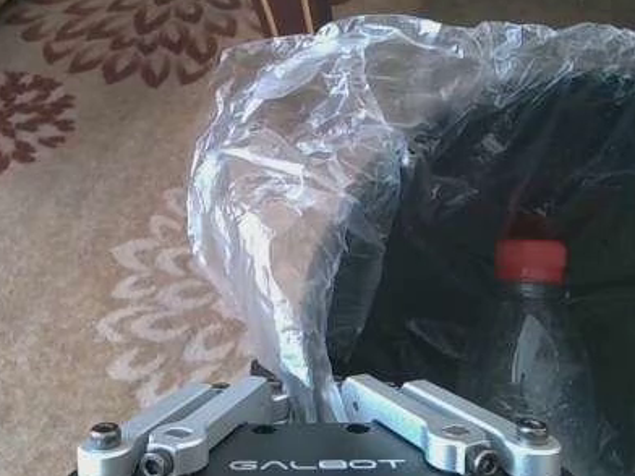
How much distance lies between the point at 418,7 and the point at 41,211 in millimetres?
679

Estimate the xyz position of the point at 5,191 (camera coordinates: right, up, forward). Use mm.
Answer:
(-386, 57, 759)

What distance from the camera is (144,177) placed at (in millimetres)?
788

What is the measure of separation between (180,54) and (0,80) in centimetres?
26.6

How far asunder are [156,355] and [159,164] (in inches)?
10.81

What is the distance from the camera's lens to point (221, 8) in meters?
1.032

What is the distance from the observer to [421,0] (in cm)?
106.8

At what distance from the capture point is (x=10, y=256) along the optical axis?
700 millimetres

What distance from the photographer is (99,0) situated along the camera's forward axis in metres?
1.034

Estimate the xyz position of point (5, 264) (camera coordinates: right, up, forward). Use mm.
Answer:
(-351, -31, 691)

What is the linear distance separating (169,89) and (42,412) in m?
0.491

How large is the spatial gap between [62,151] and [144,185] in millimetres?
132

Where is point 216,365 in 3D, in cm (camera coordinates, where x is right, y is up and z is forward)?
(-10.1, -12.7, 63.3)

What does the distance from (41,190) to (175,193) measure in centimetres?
17.1

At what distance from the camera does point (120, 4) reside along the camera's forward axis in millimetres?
1030

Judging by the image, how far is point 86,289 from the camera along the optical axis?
0.680m

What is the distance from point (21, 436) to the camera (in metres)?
0.573

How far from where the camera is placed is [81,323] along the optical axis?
652mm
